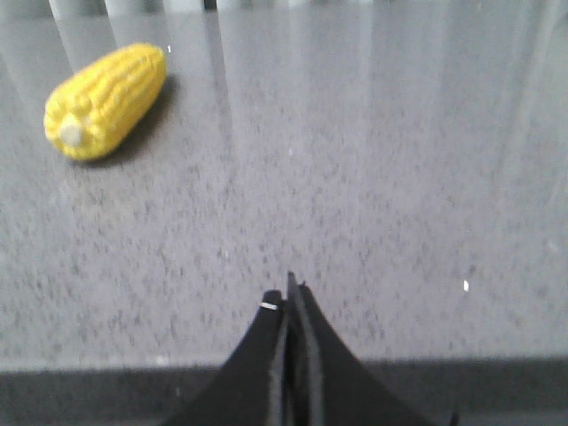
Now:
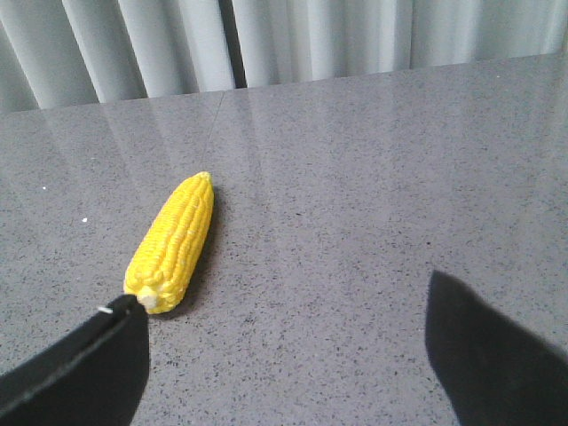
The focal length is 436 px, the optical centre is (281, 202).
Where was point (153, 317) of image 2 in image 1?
[80, 164]
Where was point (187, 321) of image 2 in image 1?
[120, 170]
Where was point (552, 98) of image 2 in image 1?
[534, 20]
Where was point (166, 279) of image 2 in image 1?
[94, 107]
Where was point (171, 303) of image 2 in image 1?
[101, 144]
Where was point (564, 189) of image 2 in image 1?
[549, 76]
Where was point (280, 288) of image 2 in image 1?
[233, 146]
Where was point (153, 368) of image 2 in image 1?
[72, 206]
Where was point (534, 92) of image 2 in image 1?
[516, 16]
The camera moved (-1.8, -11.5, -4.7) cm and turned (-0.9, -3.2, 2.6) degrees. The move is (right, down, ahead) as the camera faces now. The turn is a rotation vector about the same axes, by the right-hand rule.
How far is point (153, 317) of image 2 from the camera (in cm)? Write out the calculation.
Same point in image 1: (80, 164)
Lens distortion: small
With the camera's turn undone = (80, 164) rotated by (0.9, 3.2, -2.6) degrees = (107, 166)
Disparity in y = 166 - 317 = -151 px
Pixels from centre = 166 - 202 = -36 px
Depth = (focal length * move down - pixels from centre * move ahead) / disparity = (436 * (-11.5) - (-36) * (-4.7)) / (-151) = (-5014 - 169.2) / (-151) = -5183.2 / (-151) = 34.3 cm
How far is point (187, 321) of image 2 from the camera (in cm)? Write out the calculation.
Same point in image 1: (120, 170)
Lens distortion: small
With the camera's turn undone = (120, 170) rotated by (0.9, 3.2, -2.6) degrees = (146, 170)
Disparity in y = 170 - 321 = -151 px
Pixels from centre = 170 - 202 = -32 px
Depth = (focal length * move down - pixels from centre * move ahead) / disparity = (436 * (-11.5) - (-32) * (-4.7)) / (-151) = (-5014 - 150.4) / (-151) = -5164.4 / (-151) = 34.2 cm
